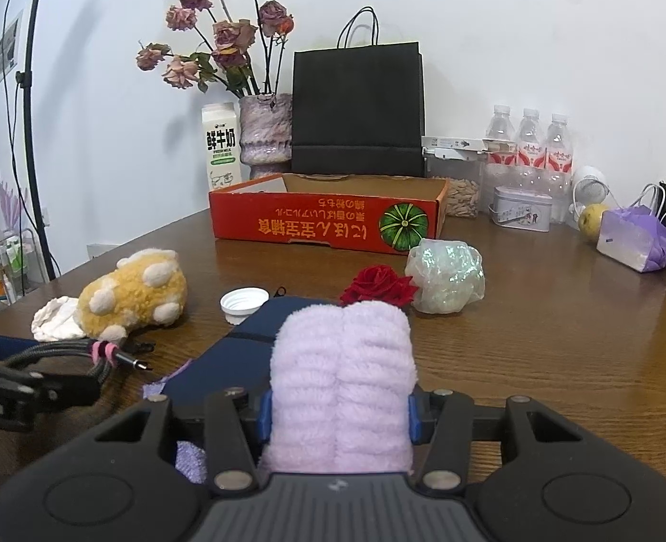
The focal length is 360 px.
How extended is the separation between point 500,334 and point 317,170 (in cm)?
51.0

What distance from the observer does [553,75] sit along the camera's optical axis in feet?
1.780

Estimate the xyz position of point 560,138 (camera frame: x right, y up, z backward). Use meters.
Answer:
(0.446, 0.270, -0.562)

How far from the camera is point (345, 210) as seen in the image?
42.9 cm

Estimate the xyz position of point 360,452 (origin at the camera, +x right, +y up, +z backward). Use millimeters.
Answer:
(8, -51, -91)

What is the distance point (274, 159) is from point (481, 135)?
1.397ft

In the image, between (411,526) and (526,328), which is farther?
(526,328)

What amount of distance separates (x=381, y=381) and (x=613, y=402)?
18.8 centimetres

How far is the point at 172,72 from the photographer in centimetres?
55.7

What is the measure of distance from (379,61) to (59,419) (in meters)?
0.671

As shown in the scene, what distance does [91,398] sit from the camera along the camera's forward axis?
6.18 inches

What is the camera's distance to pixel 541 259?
0.414 m

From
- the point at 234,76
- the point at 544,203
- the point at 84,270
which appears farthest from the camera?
the point at 234,76

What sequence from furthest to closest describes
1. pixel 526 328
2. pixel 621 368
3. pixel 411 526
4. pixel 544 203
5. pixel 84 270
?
1. pixel 544 203
2. pixel 84 270
3. pixel 526 328
4. pixel 621 368
5. pixel 411 526

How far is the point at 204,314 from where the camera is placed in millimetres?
300

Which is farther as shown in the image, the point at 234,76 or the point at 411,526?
the point at 234,76

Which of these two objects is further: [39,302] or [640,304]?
[39,302]

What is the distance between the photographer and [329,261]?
41.4cm

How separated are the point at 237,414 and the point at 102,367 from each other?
0.168m

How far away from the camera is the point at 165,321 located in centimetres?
26.7

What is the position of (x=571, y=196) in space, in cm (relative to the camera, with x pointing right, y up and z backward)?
(47.7, 15.7, -58.5)

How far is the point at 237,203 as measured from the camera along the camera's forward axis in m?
0.482

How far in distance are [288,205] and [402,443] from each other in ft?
1.285
